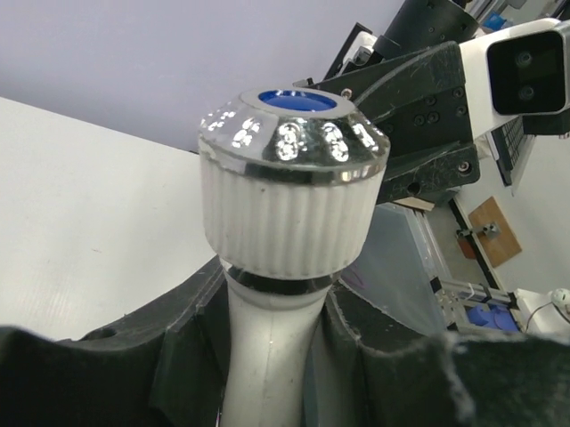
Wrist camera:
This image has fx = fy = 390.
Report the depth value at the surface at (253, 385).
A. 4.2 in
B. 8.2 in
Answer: A
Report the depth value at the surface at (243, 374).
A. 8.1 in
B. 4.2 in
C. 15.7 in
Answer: B
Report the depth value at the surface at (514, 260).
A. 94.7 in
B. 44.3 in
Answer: A
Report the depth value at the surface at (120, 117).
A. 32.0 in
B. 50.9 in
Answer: A
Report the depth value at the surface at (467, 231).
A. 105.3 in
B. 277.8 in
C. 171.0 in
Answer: A
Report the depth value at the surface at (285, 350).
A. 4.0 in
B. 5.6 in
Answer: A
